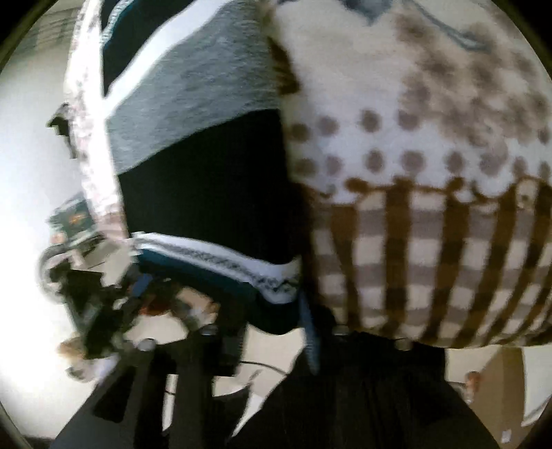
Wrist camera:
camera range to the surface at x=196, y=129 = 9 cm
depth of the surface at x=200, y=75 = 8 cm
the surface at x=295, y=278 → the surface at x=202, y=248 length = 6 cm
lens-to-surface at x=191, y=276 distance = 14 cm
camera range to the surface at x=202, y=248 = 12 cm
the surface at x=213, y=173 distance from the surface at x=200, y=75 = 5 cm
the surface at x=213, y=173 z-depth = 10 cm
